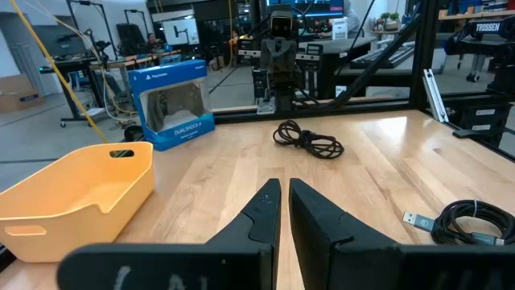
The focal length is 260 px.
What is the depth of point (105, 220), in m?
0.310
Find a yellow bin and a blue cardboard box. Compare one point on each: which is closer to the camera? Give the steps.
Yellow bin: at (45, 218), depth ~ 26.5 cm
Blue cardboard box: at (170, 93), depth ~ 61.4 cm
Compare the depths: 26.5 < 61.4
Answer: yellow bin
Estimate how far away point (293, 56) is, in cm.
53.7
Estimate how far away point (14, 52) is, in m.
5.061
